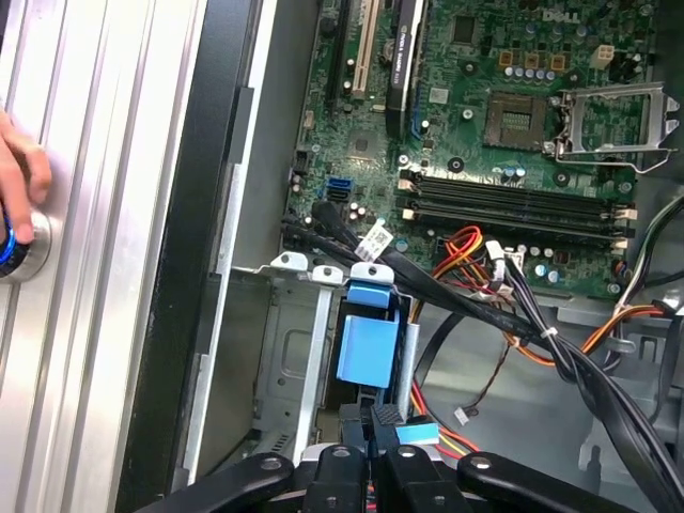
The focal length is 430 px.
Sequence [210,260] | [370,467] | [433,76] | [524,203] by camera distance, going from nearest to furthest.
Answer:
[370,467] < [210,260] < [524,203] < [433,76]

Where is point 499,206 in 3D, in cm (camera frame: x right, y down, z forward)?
(11.1, -3.8, 29.4)

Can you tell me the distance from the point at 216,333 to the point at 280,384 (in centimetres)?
17.2

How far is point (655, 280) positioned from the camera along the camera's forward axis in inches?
11.72

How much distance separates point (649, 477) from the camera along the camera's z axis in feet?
0.61

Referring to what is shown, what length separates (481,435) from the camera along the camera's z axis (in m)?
0.31

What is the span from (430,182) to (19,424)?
38.8 cm

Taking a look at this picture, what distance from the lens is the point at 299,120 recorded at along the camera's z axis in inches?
12.85

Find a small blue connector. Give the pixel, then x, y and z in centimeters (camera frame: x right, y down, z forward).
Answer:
(420, 433), at (2.8, 5.9, 14.5)

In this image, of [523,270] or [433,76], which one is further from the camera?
[433,76]

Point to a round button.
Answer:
(12, 258)

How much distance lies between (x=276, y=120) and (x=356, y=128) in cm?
8.0

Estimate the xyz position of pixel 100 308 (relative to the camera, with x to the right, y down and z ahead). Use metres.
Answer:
(-0.200, 0.040, 0.353)

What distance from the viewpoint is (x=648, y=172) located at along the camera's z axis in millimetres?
299

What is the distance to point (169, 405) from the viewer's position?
0.521 feet

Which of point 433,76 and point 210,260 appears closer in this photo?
point 210,260

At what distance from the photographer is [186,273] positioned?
0.532ft

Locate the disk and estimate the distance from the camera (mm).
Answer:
(367, 347), 169 mm

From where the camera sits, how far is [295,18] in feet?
0.89

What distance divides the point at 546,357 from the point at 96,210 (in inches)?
14.88
